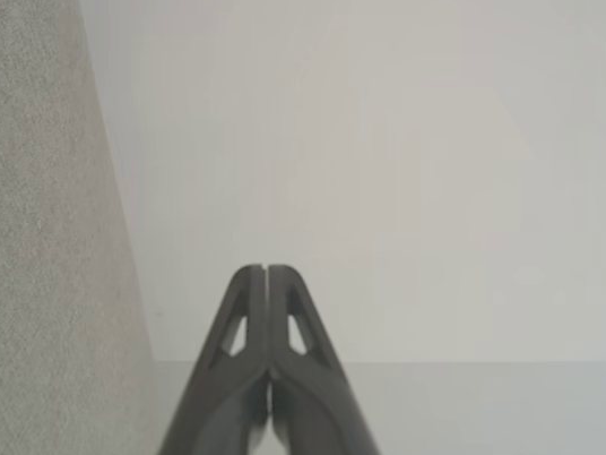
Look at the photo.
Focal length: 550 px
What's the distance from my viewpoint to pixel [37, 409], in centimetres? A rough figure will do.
27 cm.
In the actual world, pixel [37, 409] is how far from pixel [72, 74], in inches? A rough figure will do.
8 in.
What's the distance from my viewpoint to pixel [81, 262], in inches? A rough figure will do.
14 in.
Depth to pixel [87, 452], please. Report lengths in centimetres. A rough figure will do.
34 cm.
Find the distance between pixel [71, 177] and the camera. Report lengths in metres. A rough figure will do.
0.33 m.
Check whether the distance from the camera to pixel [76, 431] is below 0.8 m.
Yes.
